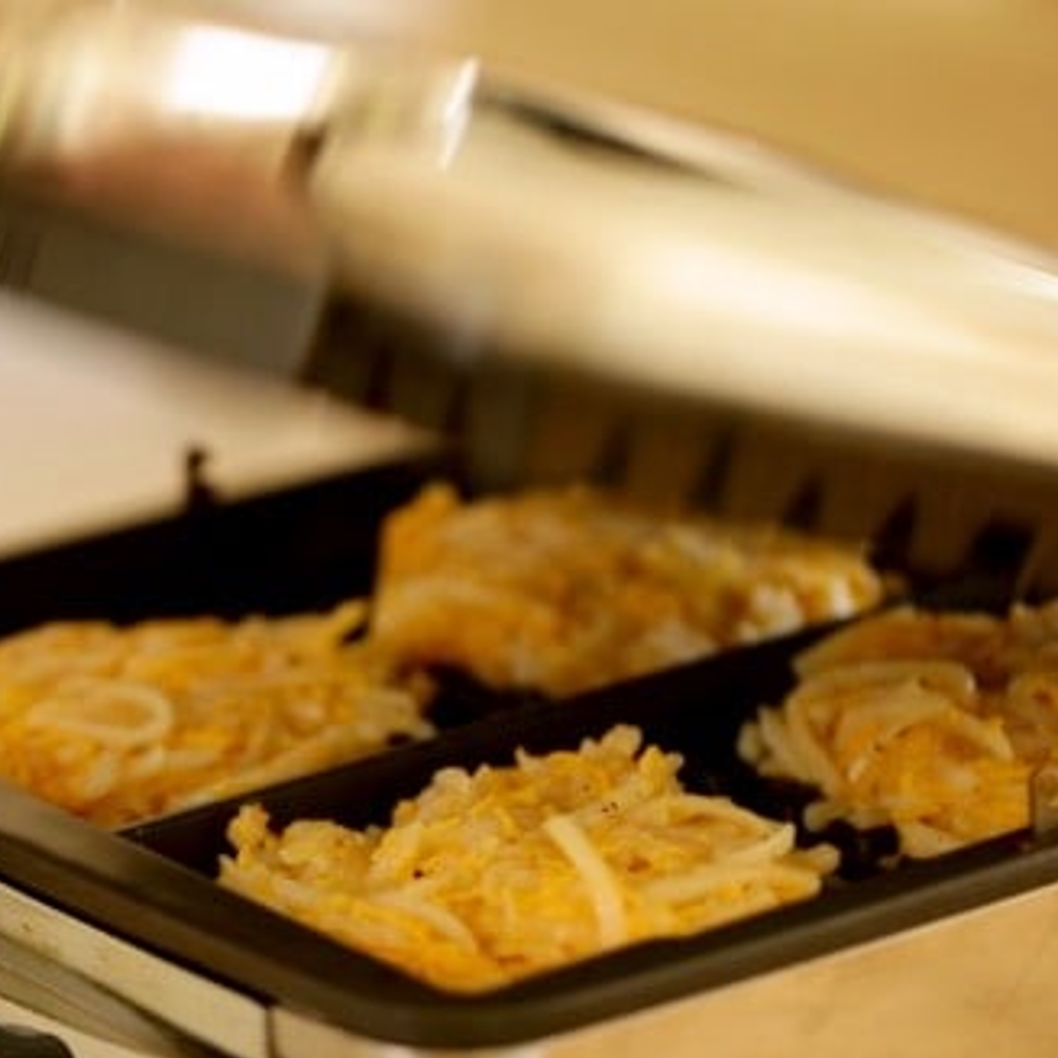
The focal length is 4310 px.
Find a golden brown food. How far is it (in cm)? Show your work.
Position in the image: (525, 865)
Edge pixels: (228, 884), (829, 852)
Apparent span = √((829 - 228)² + (884 - 852)²) = 602 px
True span ≈ 10.9 cm
Depth = focal length · true span / apparent span = 4310 · 10.9 / 602 = 78.0 cm
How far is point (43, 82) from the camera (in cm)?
72.4
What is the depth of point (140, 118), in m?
0.723
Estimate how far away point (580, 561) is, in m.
0.970
